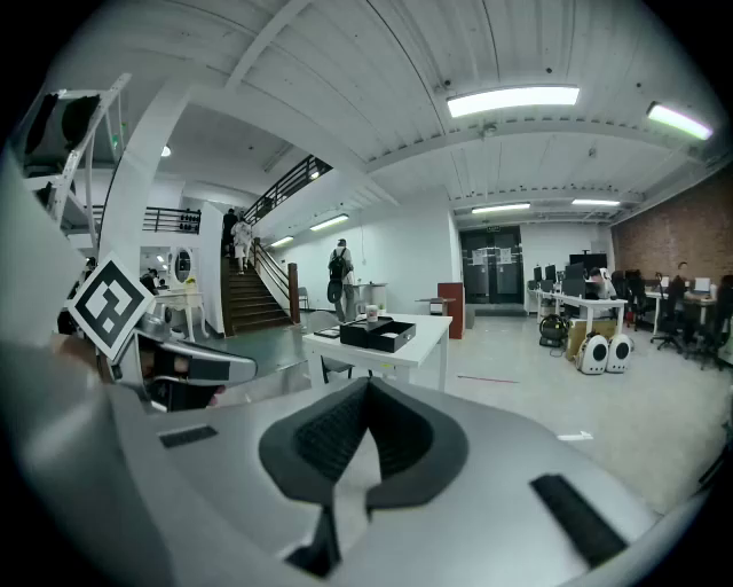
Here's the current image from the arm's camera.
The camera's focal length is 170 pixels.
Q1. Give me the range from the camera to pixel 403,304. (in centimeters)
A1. 359.8 cm.

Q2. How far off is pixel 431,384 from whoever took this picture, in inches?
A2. Roughly 63.1 in from the viewpoint.

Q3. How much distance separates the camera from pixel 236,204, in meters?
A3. It's roughly 4.175 m from the lens.

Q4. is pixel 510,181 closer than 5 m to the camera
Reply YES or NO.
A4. YES

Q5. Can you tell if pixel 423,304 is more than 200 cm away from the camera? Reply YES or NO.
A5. YES

